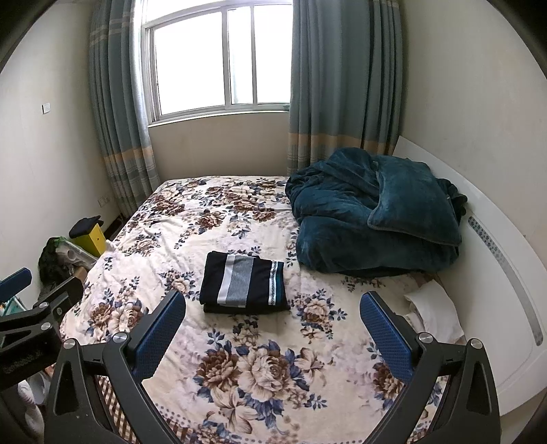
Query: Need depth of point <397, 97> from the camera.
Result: 1.221m
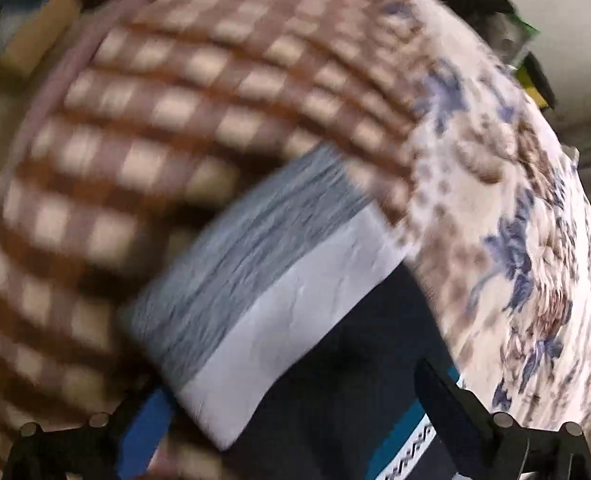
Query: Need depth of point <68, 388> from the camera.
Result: 0.087m
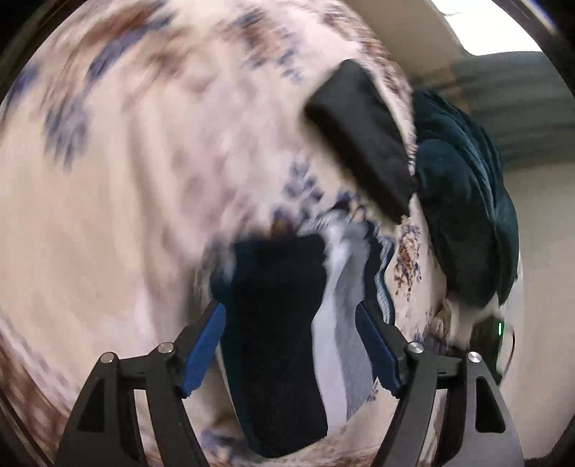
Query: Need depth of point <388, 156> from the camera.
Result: 0.387m
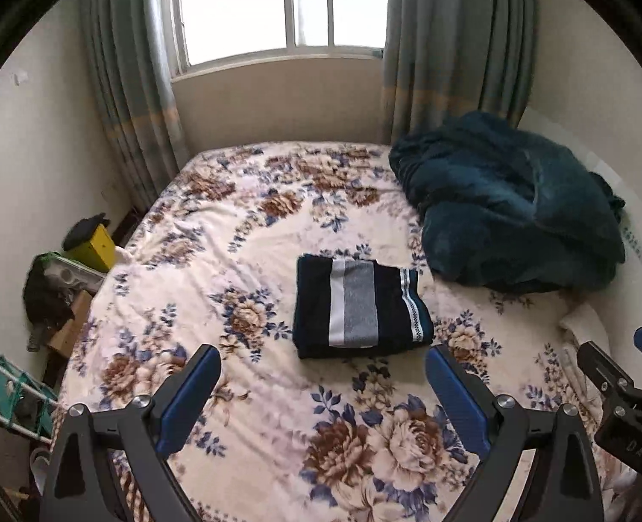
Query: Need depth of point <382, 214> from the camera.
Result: 0.893m
